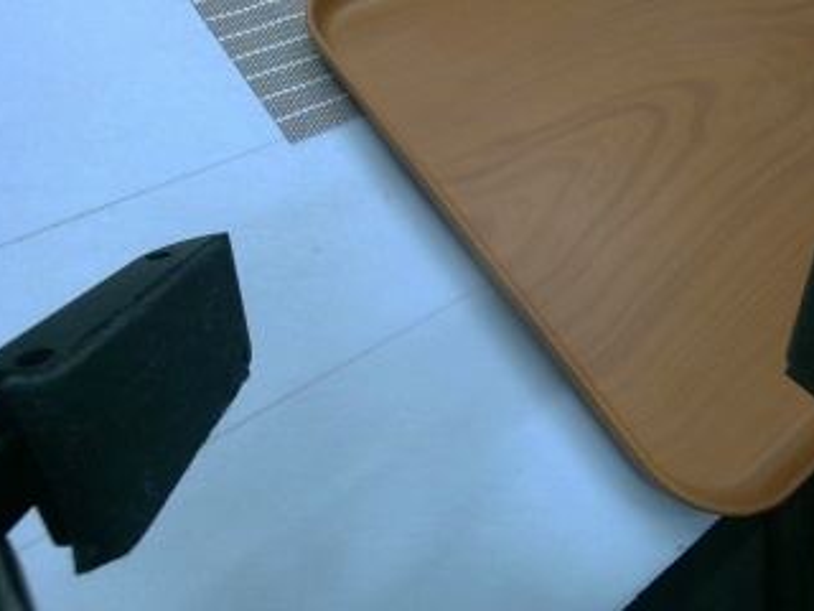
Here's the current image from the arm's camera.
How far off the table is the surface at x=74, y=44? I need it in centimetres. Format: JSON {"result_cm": 0.0}
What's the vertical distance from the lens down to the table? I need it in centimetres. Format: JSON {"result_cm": 17.1}
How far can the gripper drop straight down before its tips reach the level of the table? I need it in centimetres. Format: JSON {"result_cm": 7.9}
